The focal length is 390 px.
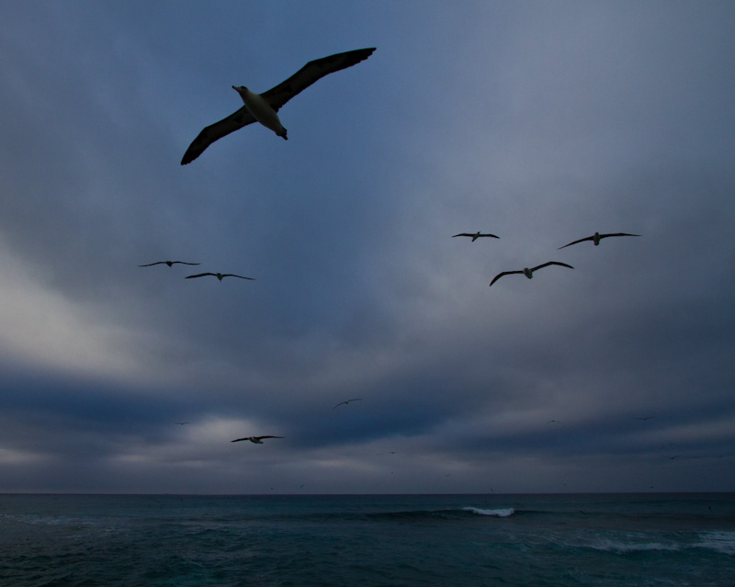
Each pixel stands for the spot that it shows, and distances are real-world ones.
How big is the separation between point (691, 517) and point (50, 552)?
77680 mm

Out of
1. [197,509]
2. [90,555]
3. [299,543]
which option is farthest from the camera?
[197,509]

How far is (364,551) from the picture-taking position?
28.2 meters

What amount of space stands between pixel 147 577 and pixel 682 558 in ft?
113

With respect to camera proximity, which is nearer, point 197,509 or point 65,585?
point 65,585

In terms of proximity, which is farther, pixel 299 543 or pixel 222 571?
pixel 299 543

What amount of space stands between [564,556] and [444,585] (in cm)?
1365

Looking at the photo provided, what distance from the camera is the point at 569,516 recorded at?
59.1 metres

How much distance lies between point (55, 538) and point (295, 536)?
20.1 meters

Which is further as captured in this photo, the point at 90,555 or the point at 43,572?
the point at 90,555

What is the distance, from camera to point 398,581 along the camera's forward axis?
790 inches

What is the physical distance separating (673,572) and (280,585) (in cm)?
2334

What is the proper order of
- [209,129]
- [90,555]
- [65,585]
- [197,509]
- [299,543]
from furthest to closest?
[197,509] > [299,543] > [90,555] > [65,585] > [209,129]

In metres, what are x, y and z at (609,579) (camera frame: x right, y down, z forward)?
(13.60, 16.05, 22.03)

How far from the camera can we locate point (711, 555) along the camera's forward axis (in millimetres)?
28484

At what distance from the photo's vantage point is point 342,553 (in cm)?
2758

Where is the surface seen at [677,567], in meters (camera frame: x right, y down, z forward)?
(19.81, 17.49, 25.06)

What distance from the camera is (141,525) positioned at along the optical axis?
45.5m

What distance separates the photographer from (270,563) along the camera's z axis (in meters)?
24.2

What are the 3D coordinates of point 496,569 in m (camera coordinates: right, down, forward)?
(7.74, 16.54, 23.53)

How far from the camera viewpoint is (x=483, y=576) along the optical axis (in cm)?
2169

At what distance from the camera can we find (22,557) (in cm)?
2519

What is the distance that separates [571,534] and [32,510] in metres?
88.7
